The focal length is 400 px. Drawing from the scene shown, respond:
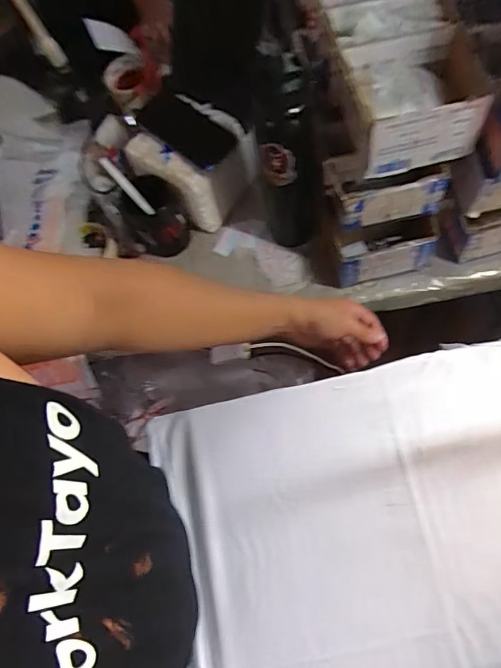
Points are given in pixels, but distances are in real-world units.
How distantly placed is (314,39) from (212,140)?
21.1cm

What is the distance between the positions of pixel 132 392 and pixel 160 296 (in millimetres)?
621

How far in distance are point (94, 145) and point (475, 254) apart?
0.72 m

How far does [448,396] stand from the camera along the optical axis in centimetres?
45.3

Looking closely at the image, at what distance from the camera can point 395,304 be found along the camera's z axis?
70.5 cm

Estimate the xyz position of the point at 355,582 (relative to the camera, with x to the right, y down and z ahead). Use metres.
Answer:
(0.119, 0.285, 0.393)

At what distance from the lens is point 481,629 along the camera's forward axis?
331 millimetres

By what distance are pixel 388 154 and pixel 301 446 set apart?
0.39 m

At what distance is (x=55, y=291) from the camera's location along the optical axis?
1.139ft

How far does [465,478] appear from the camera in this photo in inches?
16.11

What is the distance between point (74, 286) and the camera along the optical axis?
36.5 centimetres

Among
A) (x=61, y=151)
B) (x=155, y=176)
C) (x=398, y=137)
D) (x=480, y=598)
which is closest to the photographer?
(x=480, y=598)

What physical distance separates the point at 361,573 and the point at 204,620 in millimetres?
184

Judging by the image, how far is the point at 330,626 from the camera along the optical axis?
37.4 centimetres

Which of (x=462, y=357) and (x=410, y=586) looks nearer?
(x=410, y=586)

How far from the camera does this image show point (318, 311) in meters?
0.51

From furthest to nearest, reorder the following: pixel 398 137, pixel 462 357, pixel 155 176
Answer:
pixel 155 176 > pixel 398 137 > pixel 462 357

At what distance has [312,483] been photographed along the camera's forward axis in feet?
1.46

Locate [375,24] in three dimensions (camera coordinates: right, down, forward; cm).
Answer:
(17.4, -38.4, 61.5)

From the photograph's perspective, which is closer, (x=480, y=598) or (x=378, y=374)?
(x=480, y=598)

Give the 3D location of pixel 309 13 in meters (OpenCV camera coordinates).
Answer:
(0.103, -0.449, 0.719)

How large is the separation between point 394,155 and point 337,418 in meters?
0.35

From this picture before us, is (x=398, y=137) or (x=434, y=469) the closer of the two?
(x=434, y=469)
